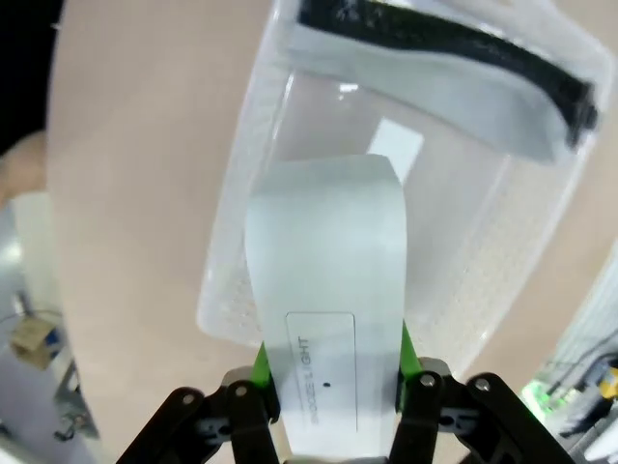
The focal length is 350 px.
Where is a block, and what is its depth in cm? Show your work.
Pixel: (326, 260)
Endpoints: (256, 306), (404, 306)
Apparent span = 404 - 256 = 148 px
Physical span ≈ 4.6 cm
Depth = focal length × physical span / apparent span = 350 × 4.6 / 148 = 10.9 cm
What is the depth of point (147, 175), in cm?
27.6
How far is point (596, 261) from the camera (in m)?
0.289
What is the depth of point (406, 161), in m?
0.261
